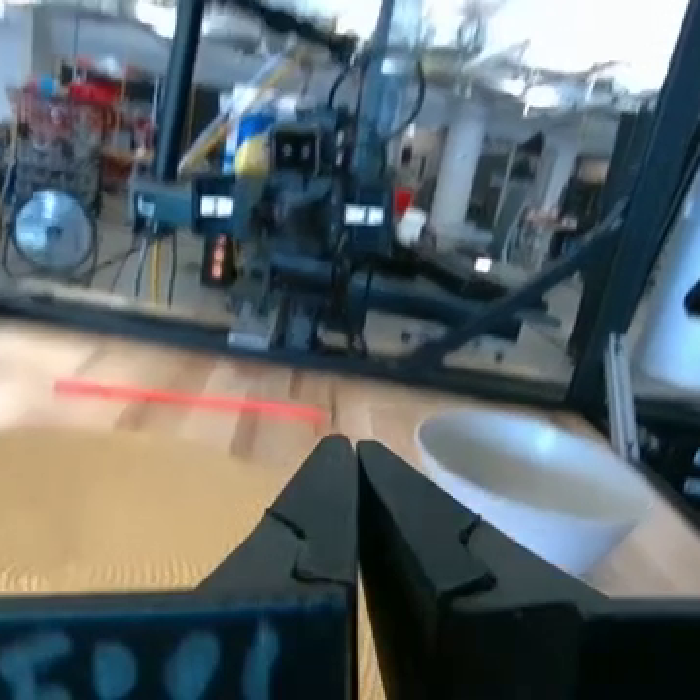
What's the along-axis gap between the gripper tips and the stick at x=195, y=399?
Estimated 0.318 m.
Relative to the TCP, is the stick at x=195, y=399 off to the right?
No
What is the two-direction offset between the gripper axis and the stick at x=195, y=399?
Go 0.089 m to the left and 0.128 m down.
